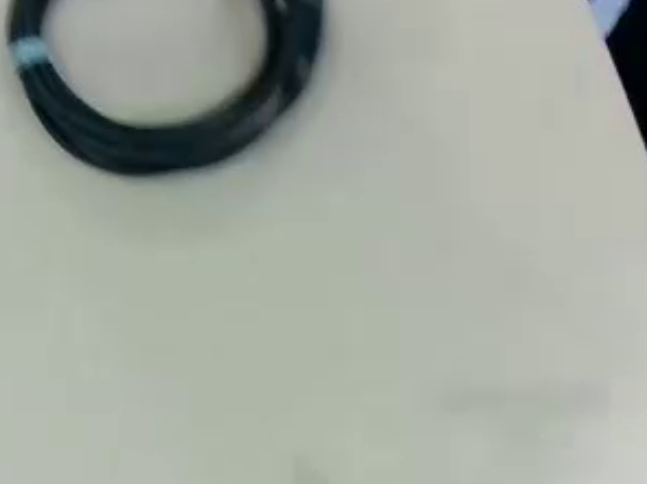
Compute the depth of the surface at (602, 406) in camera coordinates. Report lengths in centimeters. About 39.8 cm.
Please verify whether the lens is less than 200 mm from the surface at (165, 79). No.
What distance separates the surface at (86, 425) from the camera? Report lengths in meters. The surface at (86, 425) sits about 0.324 m away.
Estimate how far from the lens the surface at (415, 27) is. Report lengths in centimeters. Its depth is about 39.2 cm.
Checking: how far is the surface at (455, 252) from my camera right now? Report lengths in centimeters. The surface at (455, 252) sits about 38.3 cm away.
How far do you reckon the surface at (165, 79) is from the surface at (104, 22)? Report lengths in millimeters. Close to 40 mm.
